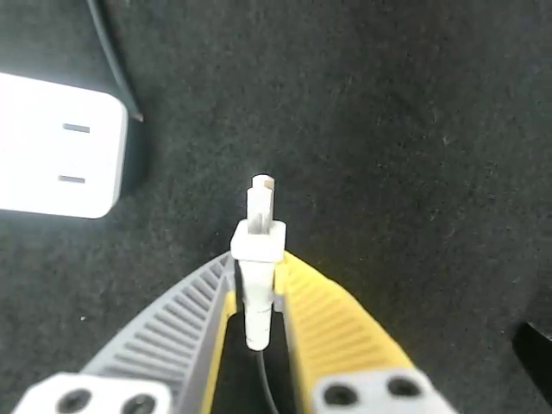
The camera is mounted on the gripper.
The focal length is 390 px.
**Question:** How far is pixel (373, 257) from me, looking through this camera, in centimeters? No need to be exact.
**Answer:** 14

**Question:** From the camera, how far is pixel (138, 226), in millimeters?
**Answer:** 119

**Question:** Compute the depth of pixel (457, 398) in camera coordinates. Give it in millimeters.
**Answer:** 164

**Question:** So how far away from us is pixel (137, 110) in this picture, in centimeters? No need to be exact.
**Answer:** 11

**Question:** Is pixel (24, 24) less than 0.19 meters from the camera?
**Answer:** Yes

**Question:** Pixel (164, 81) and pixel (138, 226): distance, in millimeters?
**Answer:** 44

